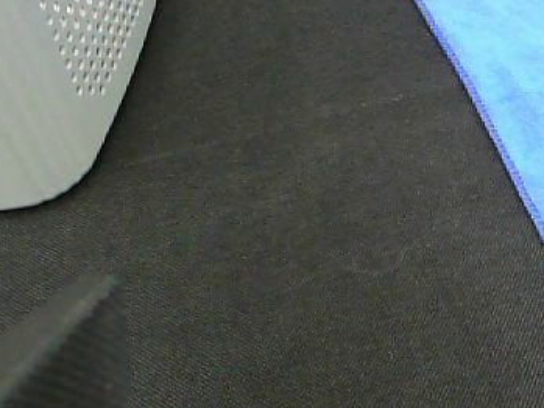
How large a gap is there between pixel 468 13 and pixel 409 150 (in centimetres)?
13.1

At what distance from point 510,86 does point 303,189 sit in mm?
151

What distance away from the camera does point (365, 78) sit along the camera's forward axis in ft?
1.611

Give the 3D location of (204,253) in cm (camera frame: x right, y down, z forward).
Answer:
(-3.6, 2.6, 42.8)

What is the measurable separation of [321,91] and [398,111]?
0.170 ft

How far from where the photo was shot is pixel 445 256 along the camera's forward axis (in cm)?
40.8

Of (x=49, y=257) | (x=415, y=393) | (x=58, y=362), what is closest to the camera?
(x=58, y=362)

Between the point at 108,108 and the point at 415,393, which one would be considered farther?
the point at 108,108

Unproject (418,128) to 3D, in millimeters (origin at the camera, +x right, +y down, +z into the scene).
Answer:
(89, -46, 461)

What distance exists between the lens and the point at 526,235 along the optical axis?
1.343ft

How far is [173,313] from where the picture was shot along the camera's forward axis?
1.342ft

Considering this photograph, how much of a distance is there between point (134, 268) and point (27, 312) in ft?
0.183

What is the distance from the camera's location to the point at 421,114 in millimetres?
467

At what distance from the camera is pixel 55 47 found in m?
0.396

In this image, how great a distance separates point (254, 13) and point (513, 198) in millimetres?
230

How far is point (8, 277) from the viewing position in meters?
0.434

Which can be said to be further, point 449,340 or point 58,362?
point 449,340

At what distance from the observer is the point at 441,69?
488 millimetres

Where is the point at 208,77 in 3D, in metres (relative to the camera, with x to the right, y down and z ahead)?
(-0.042, -0.083, 0.506)

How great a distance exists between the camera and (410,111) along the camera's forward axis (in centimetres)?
47.0

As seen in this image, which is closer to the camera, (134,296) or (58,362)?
(58,362)

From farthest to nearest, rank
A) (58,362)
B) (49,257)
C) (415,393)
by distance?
(49,257)
(415,393)
(58,362)

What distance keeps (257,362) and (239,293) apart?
3.9 centimetres
